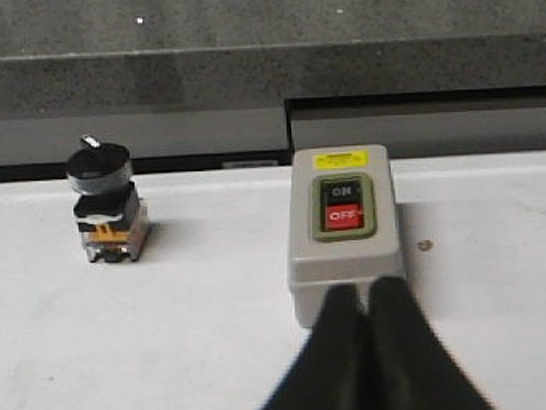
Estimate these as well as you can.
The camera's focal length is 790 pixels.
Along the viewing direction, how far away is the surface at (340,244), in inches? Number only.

16

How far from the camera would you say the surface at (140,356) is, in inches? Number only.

17

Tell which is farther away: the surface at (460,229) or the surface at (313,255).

surface at (460,229)

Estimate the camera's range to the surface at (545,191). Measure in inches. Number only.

19

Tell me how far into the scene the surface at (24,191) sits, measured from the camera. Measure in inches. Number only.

22

